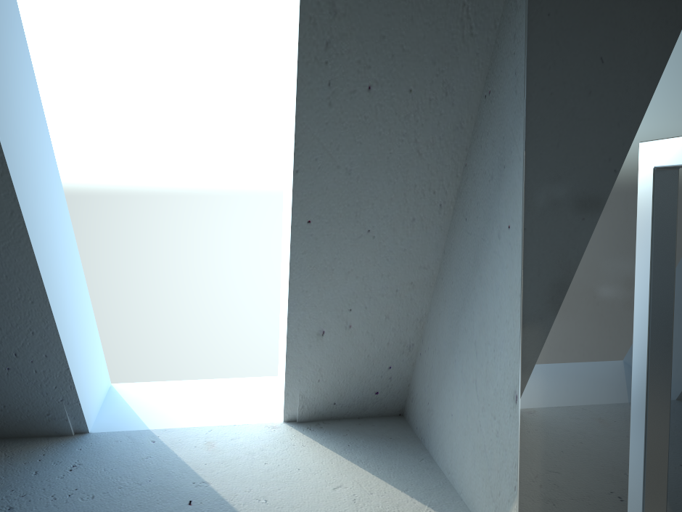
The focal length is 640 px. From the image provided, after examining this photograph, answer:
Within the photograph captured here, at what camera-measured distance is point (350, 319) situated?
199 cm

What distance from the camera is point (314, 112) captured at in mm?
1498

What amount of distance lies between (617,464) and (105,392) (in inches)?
78.9

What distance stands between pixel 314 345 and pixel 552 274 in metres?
1.02

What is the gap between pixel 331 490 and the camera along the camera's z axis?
1.78m

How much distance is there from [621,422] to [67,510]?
1.39m

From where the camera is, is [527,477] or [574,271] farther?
[527,477]

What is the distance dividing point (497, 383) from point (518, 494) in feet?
0.78

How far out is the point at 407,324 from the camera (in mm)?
2039

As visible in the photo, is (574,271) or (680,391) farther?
(574,271)

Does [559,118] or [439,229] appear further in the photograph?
[439,229]

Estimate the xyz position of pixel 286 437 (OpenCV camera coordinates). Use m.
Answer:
(-0.18, 0.61, 2.17)

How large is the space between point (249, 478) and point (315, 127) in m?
1.02

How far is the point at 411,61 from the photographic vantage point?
1440 mm

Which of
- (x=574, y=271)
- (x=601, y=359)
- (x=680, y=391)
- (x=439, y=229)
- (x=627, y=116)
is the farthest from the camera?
(x=439, y=229)

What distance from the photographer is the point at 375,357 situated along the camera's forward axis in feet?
7.00

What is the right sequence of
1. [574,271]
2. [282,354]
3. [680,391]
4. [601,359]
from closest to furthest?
1. [680,391]
2. [601,359]
3. [574,271]
4. [282,354]

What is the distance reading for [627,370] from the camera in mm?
952

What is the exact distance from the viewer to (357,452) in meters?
2.04

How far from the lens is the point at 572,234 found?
1.11 meters

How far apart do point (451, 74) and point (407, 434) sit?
1.25 meters

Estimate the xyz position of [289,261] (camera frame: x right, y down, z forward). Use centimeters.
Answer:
(-14, 2, 180)

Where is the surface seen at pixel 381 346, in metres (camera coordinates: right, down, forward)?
(0.13, 0.30, 2.10)
